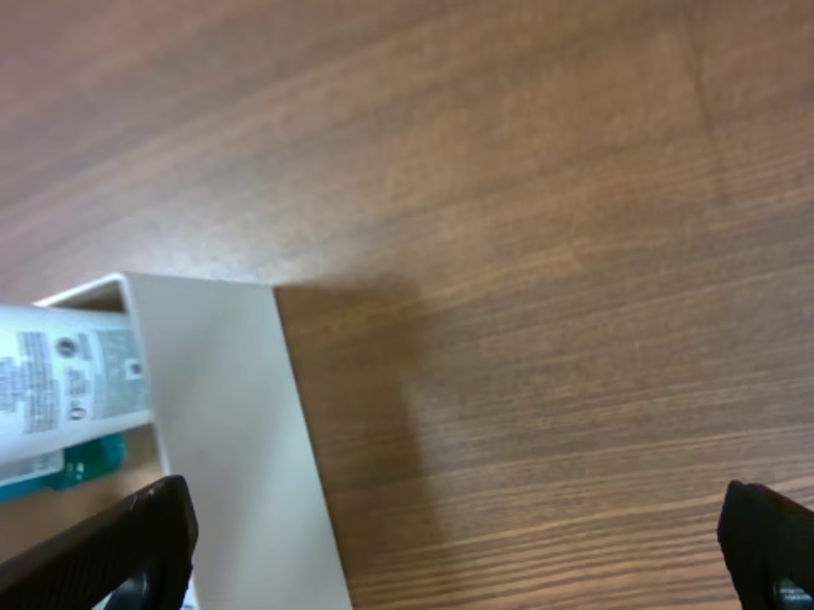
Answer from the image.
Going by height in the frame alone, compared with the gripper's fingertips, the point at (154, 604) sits lower.
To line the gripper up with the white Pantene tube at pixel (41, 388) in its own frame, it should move 15.7 cm left and 3.9 cm down.
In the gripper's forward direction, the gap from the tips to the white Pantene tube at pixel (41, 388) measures 9.4 cm.
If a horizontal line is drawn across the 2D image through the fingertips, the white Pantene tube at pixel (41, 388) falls above it.
